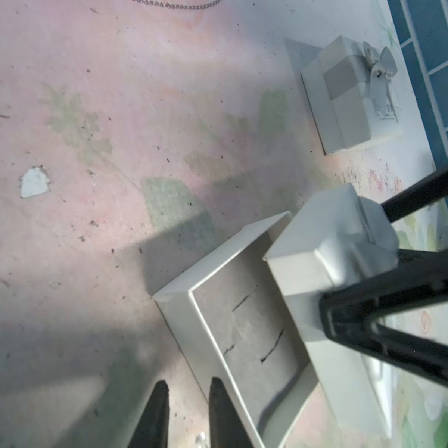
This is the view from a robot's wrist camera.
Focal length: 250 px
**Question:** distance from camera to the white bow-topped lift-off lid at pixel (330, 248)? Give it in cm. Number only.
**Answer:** 8.5

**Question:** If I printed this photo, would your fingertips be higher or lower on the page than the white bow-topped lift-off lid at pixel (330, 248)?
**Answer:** lower

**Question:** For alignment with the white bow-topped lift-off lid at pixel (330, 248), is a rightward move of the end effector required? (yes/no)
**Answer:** yes

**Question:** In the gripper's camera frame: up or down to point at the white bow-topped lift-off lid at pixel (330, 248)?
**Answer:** up

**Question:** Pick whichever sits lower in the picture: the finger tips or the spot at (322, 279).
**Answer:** the finger tips

